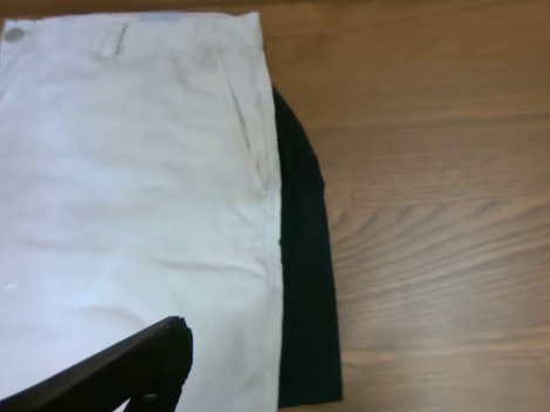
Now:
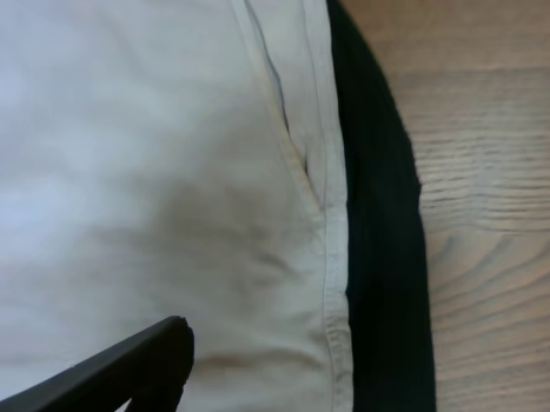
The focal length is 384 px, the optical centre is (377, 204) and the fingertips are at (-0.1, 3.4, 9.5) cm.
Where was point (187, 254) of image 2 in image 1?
[189, 205]
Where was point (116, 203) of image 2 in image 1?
[147, 174]
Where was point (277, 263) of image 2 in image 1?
[238, 215]
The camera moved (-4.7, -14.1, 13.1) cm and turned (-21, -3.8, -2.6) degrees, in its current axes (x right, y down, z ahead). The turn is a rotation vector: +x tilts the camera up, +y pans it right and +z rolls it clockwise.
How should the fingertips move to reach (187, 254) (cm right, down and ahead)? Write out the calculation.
In image 1: (189, 205)
Lens distortion: small
With the camera's turn undone = (189, 205) rotated by (21, 3.8, 2.6) degrees = (211, 51)
Parallax in y = 51 - 254 = -203 px
Pixels from centre = 51 - 204 = -153 px
Depth = (focal length * move down - pixels from centre * move ahead) / parallax = (384 * (-14.1) - (-153) * 13.1) / (-203) = (-5414.4 - (-2004.3)) / (-203) = -3410.1 / (-203) = 16.8 cm
Right of the camera = (x - centre x) * depth / focal length = (187 - 377) * 16.8 / 384 = -8.3 cm
Down from the camera = (y - centre y) * depth / focal length = (254 - 204) * 16.8 / 384 = 2.2 cm
From the fingertips = (right, down, depth) - fingertips = (-8.3, 2.2, 16.8) - (-0.1, 3.4, 9.5) = (-8.2, -1.2, 7.3) cm
If I closed now, would that point be between the fingertips? no
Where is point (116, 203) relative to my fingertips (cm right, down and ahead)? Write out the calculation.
In image 1: (147, 174)
Lens distortion: small
With the camera's turn undone = (147, 174) rotated by (21, 3.8, 2.6) degrees = (163, 14)
Parallax in y = 14 - 203 = -189 px
Pixels from centre = 14 - 204 = -190 px
Depth = (focal length * move down - pixels from centre * move ahead) / parallax = (384 * (-14.1) - (-190) * 13.1) / (-189) = (-5414.4 - (-2489)) / (-189) = -2925.4 / (-189) = 15.5 cm
Right of the camera = (x - centre x) * depth / focal length = (116 - 377) * 15.5 / 384 = -10.5 cm
Down from the camera = (y - centre y) * depth / focal length = (203 - 204) * 15.5 / 384 = 0.0 cm
From the fingertips = (right, down, depth) - fingertips = (-10.5, 0.0, 15.5) - (-0.1, 3.4, 9.5) = (-10.4, -3.4, 6.0) cm
If I closed now, would that point be between the fingertips? no
